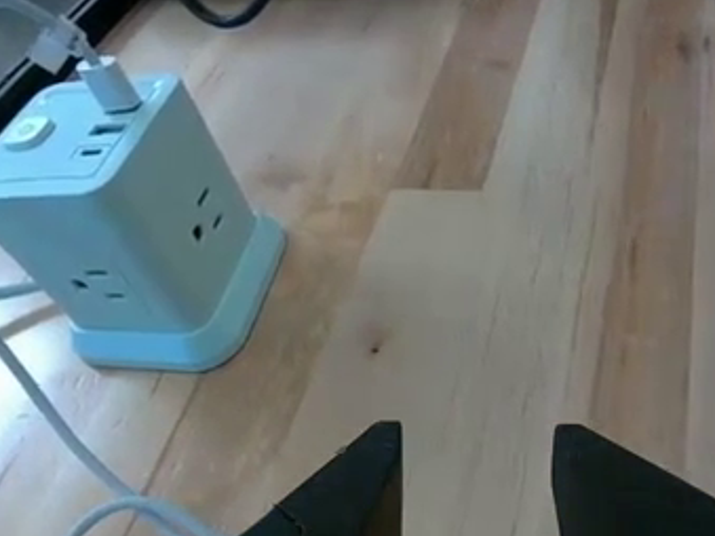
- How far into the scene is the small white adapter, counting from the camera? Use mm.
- 214 millimetres
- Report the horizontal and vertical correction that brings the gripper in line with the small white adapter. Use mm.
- 110 millimetres to the left, then 24 millimetres up
